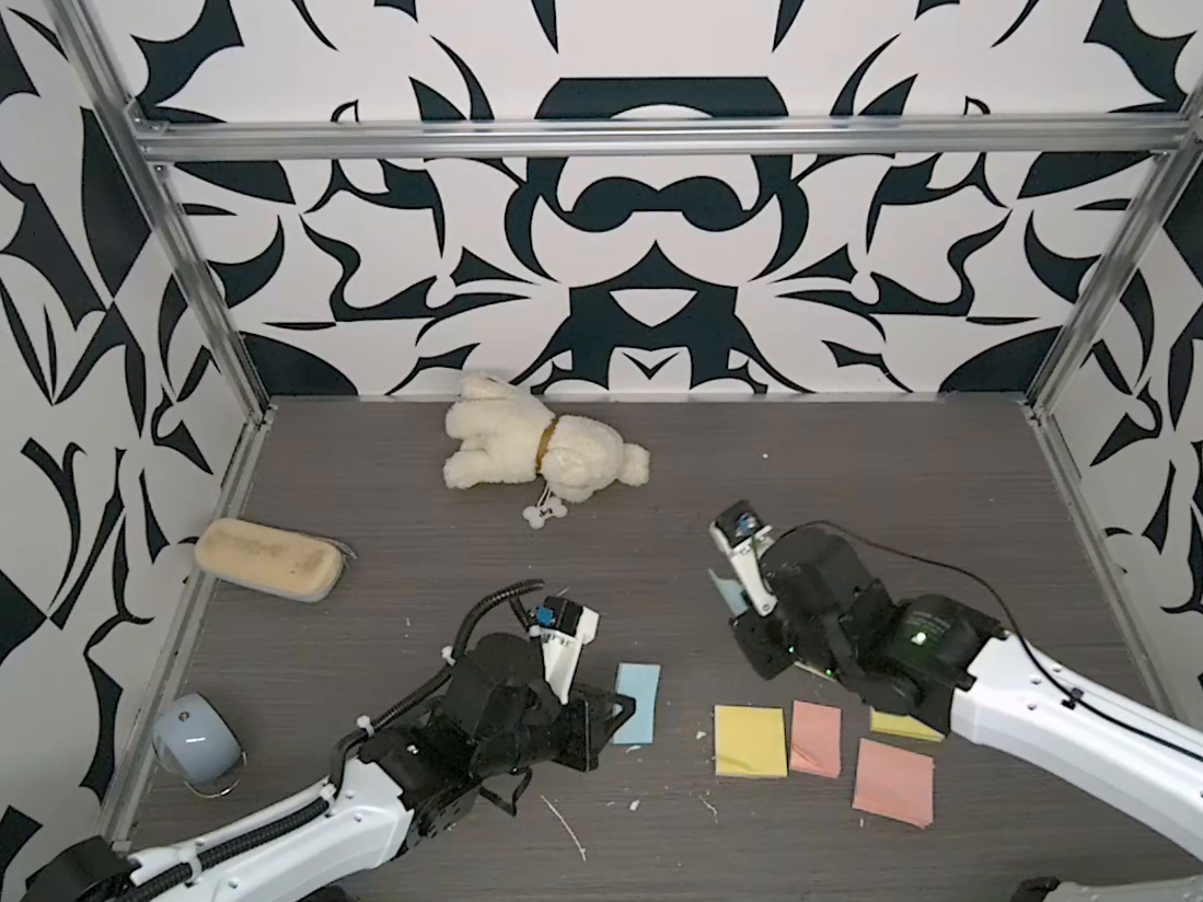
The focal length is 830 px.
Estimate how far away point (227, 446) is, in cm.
121.9
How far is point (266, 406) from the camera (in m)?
1.24
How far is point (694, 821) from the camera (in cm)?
85.4
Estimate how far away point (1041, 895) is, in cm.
66.4
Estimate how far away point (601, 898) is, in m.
0.80
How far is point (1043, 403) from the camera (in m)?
1.25
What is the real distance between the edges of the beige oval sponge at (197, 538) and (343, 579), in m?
0.19
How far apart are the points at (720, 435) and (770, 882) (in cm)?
61.6
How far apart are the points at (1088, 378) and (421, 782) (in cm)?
105.6
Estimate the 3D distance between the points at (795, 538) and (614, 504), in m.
0.49
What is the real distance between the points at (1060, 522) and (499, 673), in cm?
83.6
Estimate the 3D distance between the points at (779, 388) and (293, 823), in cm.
94.2
